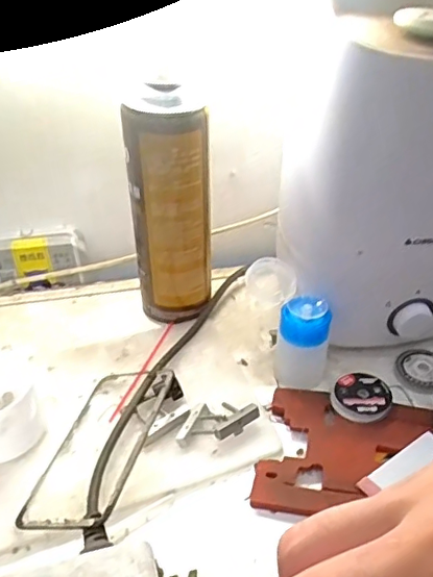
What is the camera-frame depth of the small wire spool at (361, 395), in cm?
47.5
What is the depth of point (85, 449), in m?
0.41
